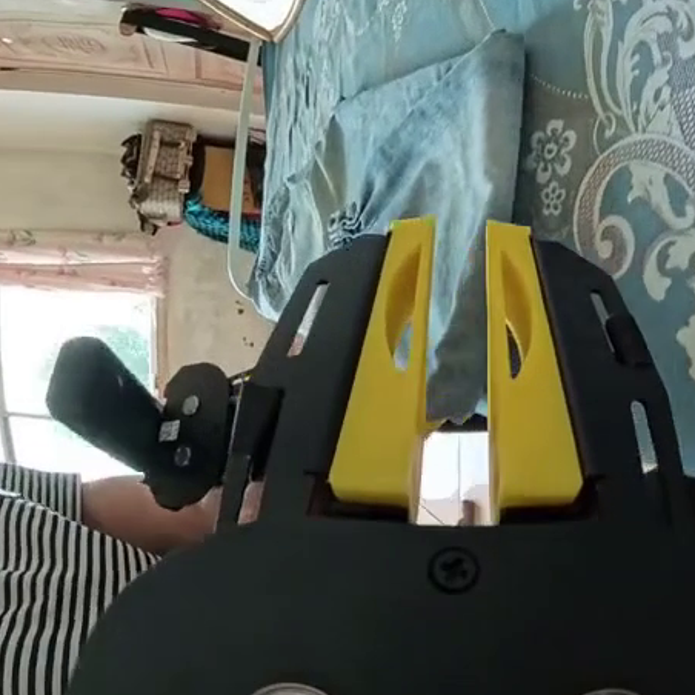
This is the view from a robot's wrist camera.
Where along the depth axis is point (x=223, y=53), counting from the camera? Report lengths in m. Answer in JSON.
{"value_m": 1.413}
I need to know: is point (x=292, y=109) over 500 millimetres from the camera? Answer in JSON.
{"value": true}
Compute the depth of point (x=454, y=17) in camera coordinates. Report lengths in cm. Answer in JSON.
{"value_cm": 29.8}
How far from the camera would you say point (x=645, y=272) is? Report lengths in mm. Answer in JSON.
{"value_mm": 162}
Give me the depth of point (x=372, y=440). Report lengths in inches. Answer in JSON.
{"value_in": 2.9}
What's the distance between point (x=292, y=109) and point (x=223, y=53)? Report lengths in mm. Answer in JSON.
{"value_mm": 758}
